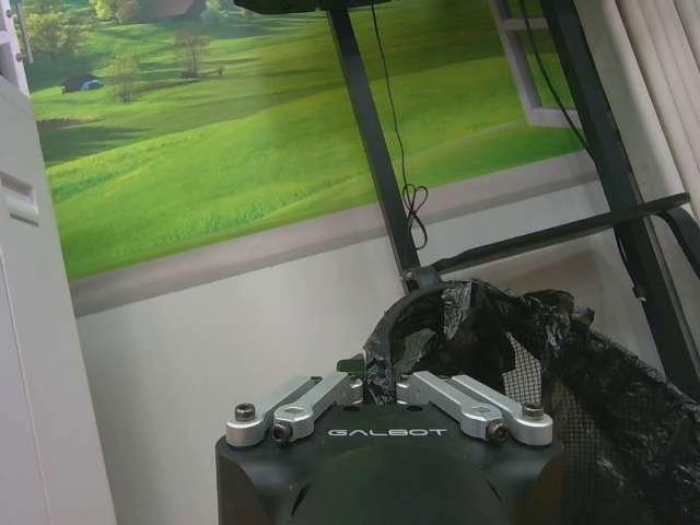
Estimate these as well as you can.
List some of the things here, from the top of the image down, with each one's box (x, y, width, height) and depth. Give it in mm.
1. black cable: [371, 0, 58, 250], 1033 mm
2. white cabinet door: [0, 0, 116, 525], 590 mm
3. black metal stand: [328, 0, 372, 399], 770 mm

